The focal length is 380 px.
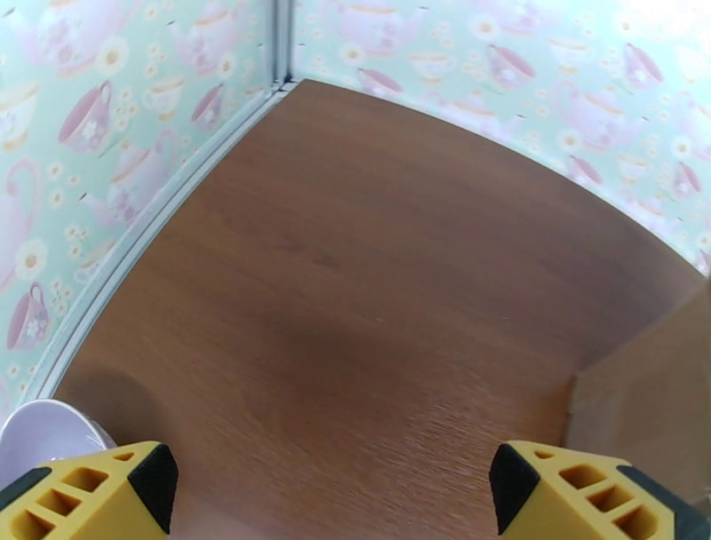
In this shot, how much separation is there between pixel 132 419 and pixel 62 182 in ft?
0.67

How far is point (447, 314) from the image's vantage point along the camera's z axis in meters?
0.29

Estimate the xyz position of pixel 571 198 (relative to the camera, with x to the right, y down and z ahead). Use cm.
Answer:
(29.6, -10.2, 39.1)

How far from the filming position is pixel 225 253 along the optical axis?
303 mm

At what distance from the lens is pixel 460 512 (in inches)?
8.31

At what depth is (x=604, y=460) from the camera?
6.3cm

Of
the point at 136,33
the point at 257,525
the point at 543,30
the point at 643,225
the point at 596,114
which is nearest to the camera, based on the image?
the point at 257,525

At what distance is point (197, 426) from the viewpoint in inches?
9.03

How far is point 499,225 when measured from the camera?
350 mm

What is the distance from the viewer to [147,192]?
362 mm

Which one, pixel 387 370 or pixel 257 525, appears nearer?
pixel 257 525

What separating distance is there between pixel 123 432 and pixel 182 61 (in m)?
0.35

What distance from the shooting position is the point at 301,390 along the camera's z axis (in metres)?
0.25

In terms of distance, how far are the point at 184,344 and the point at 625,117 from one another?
0.56 meters

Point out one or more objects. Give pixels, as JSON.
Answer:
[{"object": "box", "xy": [644, 404]}]

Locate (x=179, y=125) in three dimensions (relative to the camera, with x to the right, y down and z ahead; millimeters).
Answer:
(-177, -173, 369)

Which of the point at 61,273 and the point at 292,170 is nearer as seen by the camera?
the point at 61,273

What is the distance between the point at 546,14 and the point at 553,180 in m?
0.22
